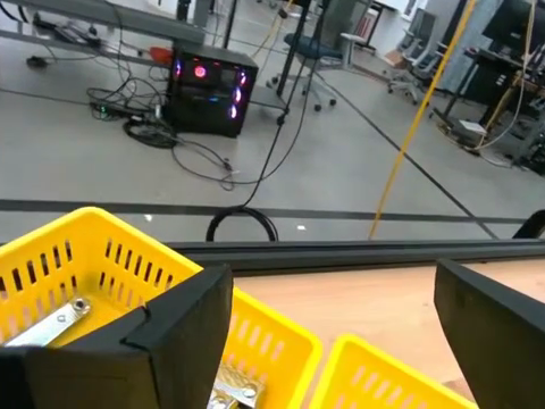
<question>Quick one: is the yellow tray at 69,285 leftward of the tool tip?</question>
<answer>Yes</answer>
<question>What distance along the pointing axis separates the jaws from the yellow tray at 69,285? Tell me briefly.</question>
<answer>Roughly 8.7 centimetres.</answer>
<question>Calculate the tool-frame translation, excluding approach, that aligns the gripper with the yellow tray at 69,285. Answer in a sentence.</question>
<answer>It's 14.3 centimetres to the left and 5.9 centimetres down.</answer>
